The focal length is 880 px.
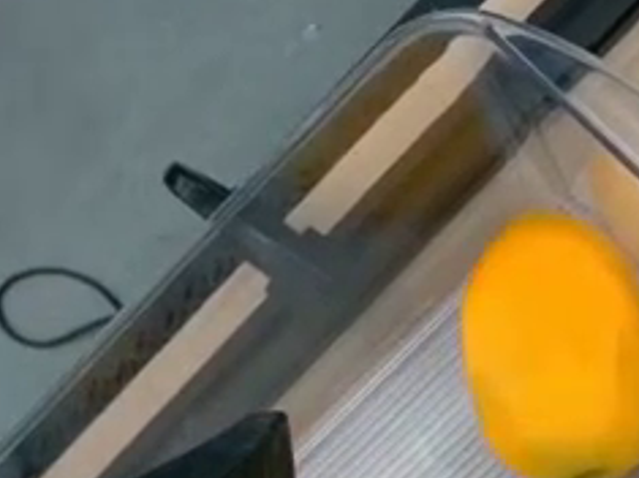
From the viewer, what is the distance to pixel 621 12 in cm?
27.6

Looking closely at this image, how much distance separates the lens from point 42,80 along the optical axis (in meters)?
1.615

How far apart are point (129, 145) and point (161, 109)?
0.078 metres

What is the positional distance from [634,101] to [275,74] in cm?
124.0

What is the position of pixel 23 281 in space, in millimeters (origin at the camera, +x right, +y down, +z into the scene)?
(-472, 73, 1533)

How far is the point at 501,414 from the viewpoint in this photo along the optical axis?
0.219m

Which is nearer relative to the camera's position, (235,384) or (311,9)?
(235,384)

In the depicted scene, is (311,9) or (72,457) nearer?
(72,457)

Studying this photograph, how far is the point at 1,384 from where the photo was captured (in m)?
1.505

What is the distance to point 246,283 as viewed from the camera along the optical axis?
29.1 cm

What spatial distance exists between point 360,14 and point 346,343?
1.113 m

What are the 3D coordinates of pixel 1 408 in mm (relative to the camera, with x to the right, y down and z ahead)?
(-499, 276, 1493)

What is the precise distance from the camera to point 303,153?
266 millimetres

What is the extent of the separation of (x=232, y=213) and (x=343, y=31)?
1.118 meters

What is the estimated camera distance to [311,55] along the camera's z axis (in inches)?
53.99

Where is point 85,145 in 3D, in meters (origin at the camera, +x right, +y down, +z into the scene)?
(-0.371, -0.149, 1.537)

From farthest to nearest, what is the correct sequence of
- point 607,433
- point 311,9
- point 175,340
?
point 311,9
point 175,340
point 607,433

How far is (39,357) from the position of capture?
148.1 centimetres

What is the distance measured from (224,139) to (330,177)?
1149 millimetres

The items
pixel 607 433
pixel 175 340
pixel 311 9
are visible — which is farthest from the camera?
pixel 311 9

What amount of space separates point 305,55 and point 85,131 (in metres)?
0.409

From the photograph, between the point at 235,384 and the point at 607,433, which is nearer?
the point at 607,433

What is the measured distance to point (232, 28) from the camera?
1.452m
